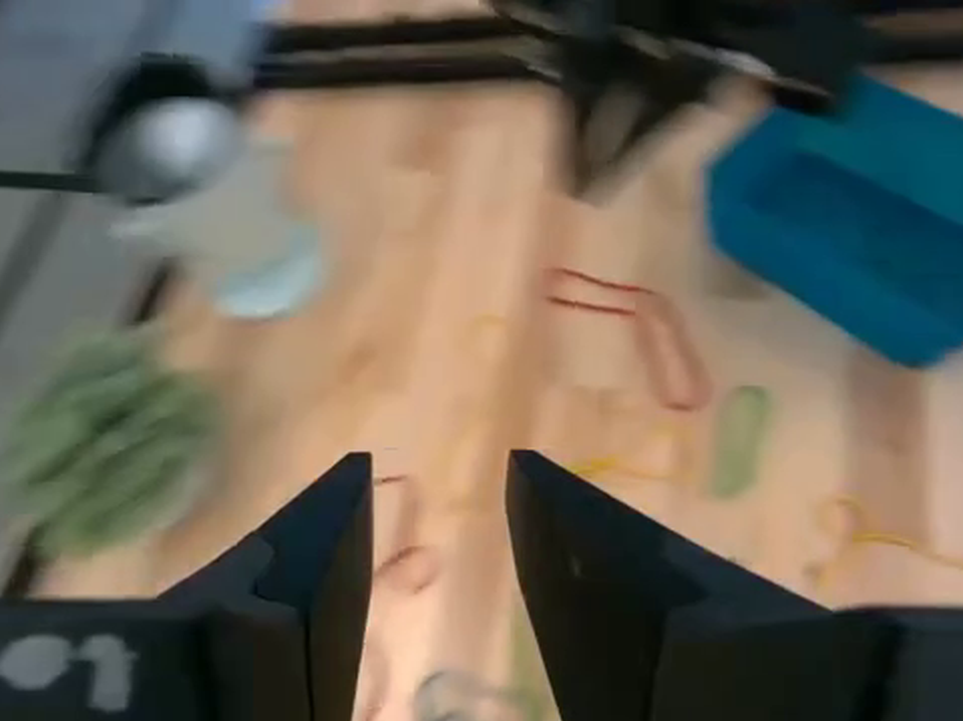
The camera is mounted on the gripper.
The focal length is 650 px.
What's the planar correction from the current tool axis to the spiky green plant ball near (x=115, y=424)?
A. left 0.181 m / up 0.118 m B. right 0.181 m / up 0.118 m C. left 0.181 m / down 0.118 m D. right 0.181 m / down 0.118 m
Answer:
C
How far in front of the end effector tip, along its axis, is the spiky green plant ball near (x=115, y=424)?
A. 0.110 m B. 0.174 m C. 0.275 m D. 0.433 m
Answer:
C
